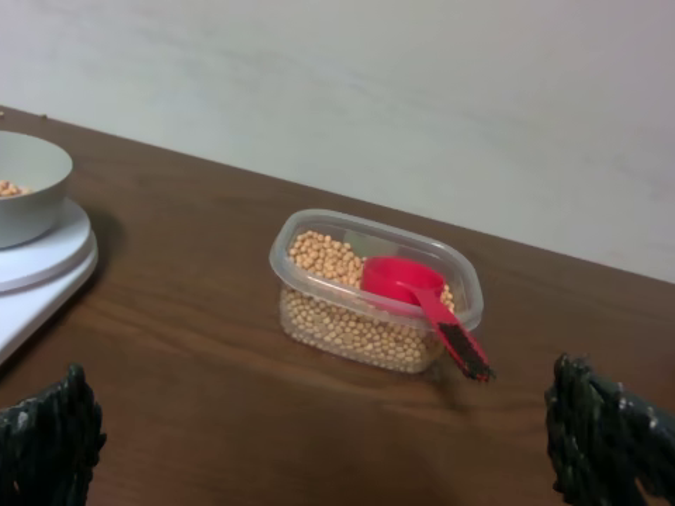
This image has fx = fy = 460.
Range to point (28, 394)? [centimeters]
~26 cm
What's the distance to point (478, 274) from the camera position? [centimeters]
~52 cm
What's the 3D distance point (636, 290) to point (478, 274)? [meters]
~0.22 m
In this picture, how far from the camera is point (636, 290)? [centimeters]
~58 cm
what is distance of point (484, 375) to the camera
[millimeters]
~259 mm
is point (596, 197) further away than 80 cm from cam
nope
